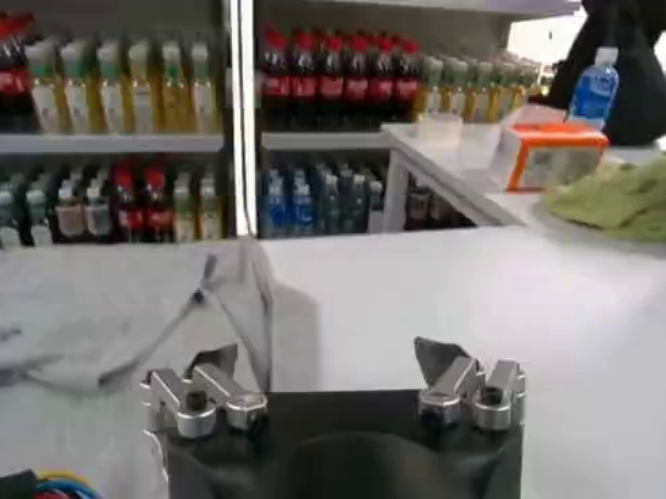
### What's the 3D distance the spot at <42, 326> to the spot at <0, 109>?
approximately 969 mm

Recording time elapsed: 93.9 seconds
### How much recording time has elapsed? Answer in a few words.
93.9 seconds

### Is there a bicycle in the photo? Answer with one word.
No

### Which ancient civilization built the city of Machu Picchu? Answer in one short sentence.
The Inca built Machu Picchu.

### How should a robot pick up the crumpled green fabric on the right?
Pinch a raised fold gently and lift it slowly so it doesn't drag nearby items along.

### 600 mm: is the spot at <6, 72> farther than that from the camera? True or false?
true

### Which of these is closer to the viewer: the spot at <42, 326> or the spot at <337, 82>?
the spot at <42, 326>

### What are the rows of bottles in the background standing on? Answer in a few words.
Store-style shelves

